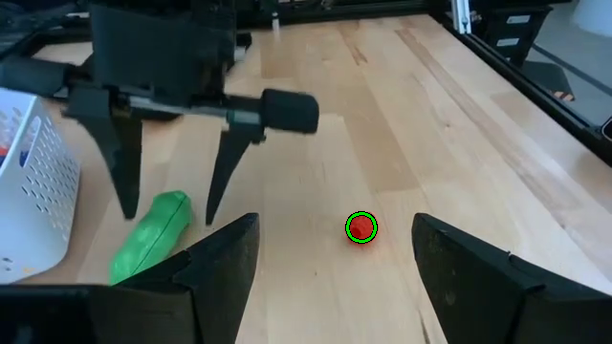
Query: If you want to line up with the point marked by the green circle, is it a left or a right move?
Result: Right.
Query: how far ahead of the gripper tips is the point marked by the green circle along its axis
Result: 10.6cm.
